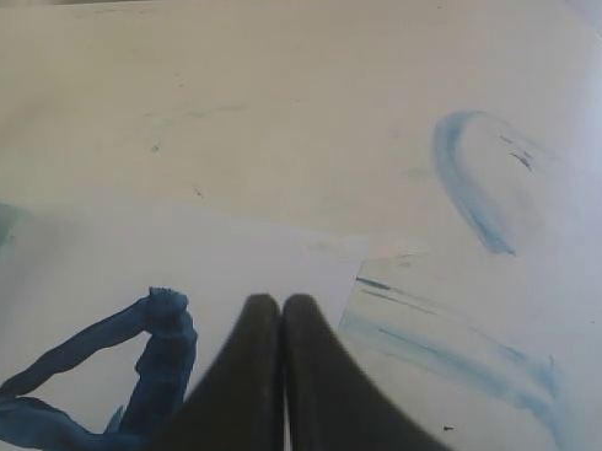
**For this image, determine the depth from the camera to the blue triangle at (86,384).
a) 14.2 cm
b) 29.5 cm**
b

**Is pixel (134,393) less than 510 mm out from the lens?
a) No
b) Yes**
b

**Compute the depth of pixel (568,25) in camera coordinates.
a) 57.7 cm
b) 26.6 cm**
a

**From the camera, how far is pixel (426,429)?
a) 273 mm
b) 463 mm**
a

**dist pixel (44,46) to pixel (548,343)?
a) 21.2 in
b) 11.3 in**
a

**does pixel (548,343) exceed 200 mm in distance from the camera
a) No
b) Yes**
b

